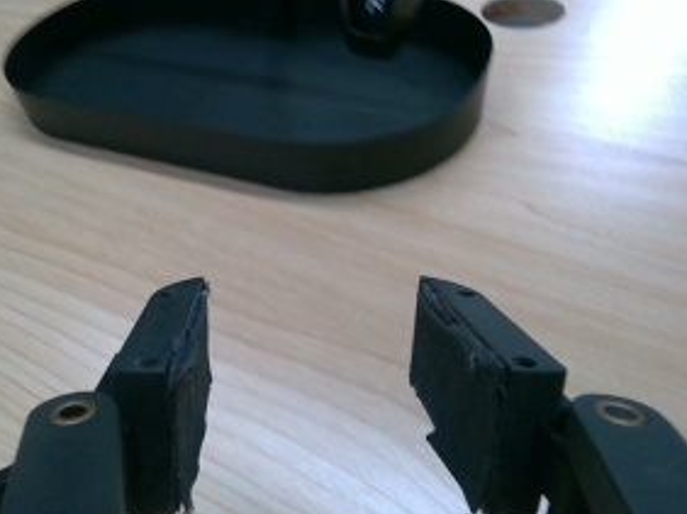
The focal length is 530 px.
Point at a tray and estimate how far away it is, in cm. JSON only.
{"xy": [154, 71], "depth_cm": 34.9}
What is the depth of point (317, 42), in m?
0.340
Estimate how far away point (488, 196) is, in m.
0.235
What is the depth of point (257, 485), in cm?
16.9
